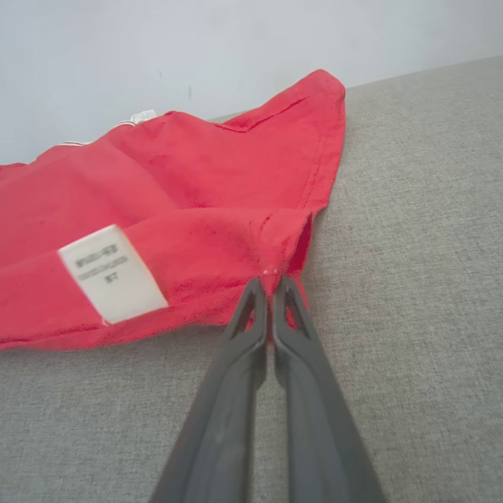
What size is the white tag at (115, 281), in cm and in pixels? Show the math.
Real size ≈ 3.8 cm
Edges: (87, 236), (136, 315)
Size in pixels = √((136 - 87)² + (315 - 236)²) = 93 px
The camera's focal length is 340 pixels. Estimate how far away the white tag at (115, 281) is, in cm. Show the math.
Depth = focal length × real size / size in pixels = 340 × 3.8 / 93 = 13.9 cm
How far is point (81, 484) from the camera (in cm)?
13.2
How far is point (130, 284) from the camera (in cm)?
14.4
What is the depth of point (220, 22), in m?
0.467
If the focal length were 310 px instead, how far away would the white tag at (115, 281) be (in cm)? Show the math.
Depth = focal length × real size / size in pixels = 310 × 3.8 / 93 = 12.7 cm
